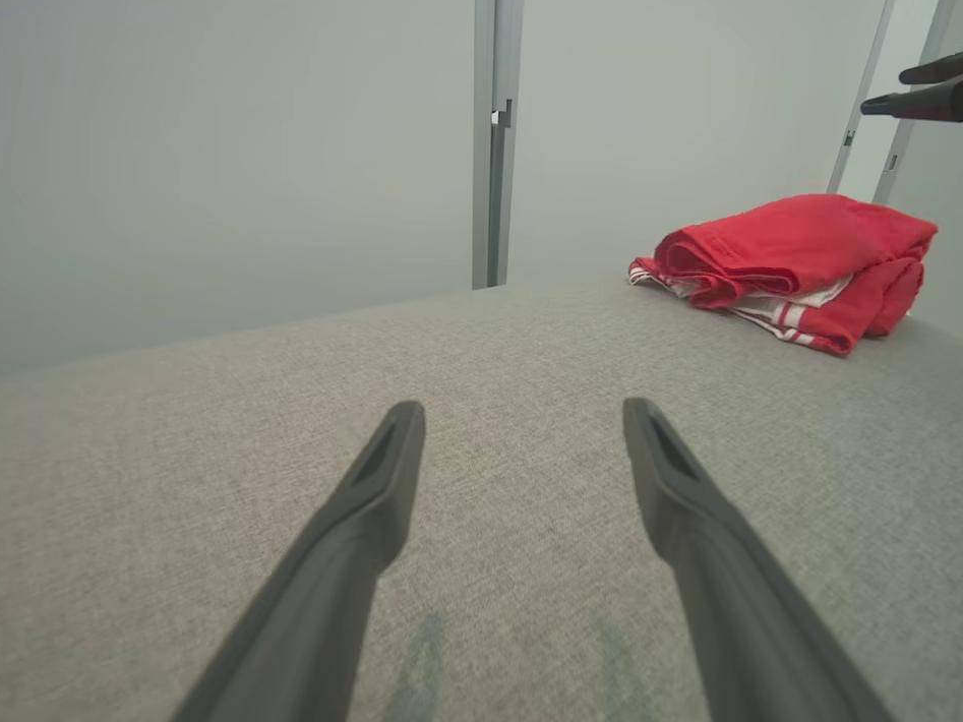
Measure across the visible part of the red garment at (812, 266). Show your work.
Physical size ≈ 18.0 cm
Edge pixels: (681, 228), (915, 297)
Size in pixels = √((915 − 681)² + (297 − 228)²) = 244 px
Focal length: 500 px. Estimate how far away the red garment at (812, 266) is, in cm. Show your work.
Distance = focal length × physical size ÷ size in pixels = 500 × 18.0 ÷ 244 = 36.9 cm
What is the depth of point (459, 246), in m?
0.72
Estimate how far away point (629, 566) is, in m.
0.16
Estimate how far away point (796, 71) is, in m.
1.01
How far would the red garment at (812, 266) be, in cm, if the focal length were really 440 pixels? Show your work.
Distance = focal length × physical size ÷ size in pixels = 440 × 18.0 ÷ 244 = 32.5 cm
